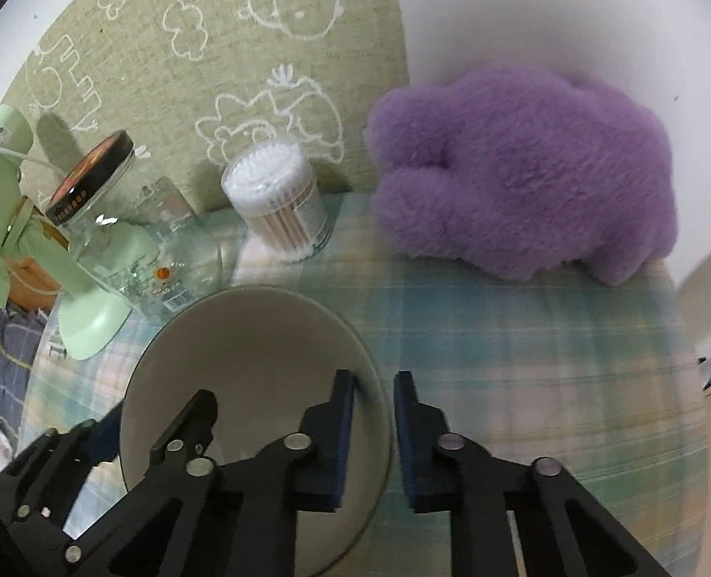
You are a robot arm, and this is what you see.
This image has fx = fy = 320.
Query: Estimate depth: the spot at (516, 58). (Unit: cm)
Result: 14.6
Query: At what distance from the camera does the spot at (632, 406) appear in cm?
Result: 12.2
Query: Quick check: how far is the spot at (534, 175) from the spot at (263, 233) in cm?
Result: 17.1
Query: Give the depth of the spot at (302, 398) relative to the camera. (Unit: cm)
Result: 15.1
Query: Find the depth of the spot at (400, 140). (Unit: cm)
Result: 17.0
Query: I want the one farther from the camera, the spot at (534, 175) or the spot at (263, 233).
Result: spot at (263, 233)
Query: Quick one: depth of the spot at (350, 311) in cm?
Result: 19.8
